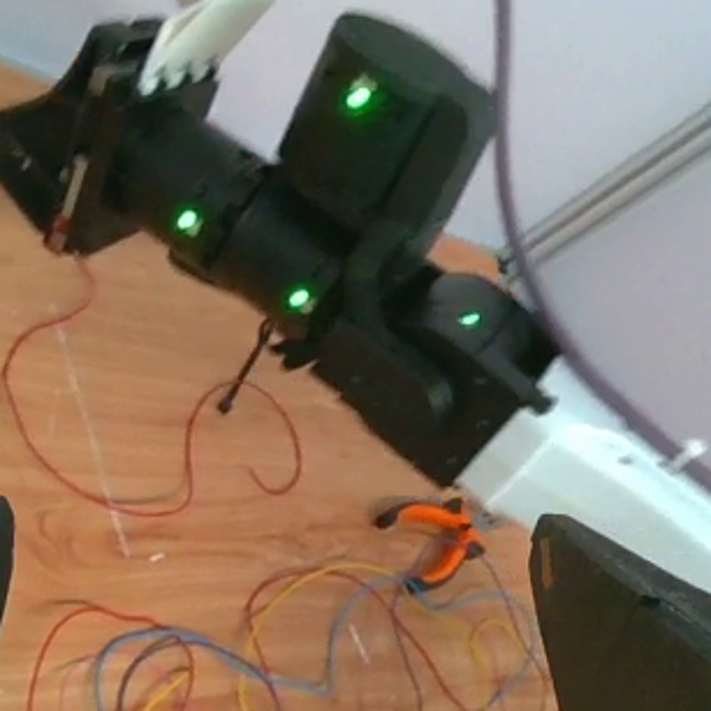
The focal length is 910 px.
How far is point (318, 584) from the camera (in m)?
0.58
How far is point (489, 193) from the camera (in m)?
0.94
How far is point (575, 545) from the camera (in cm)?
12.7
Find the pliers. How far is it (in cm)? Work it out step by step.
Location: (459, 540)
Edge pixels: (425, 501), (460, 567)
Size in the image = sqrt((460 - 425)^2 + (567 - 501)^2) = 75 px
Actual size ≈ 5.4 cm
Depth = focal length * actual size / size in the image = 910 * 5.4 / 75 = 65.5 cm
